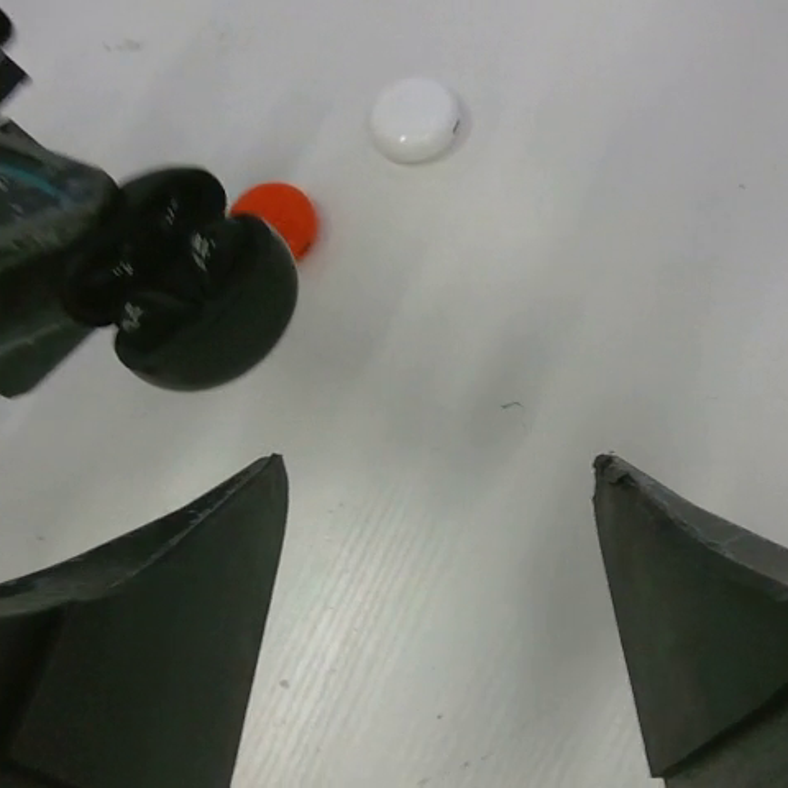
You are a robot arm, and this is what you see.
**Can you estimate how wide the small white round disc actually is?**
2.0 inches

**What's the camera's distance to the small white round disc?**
13.1 inches

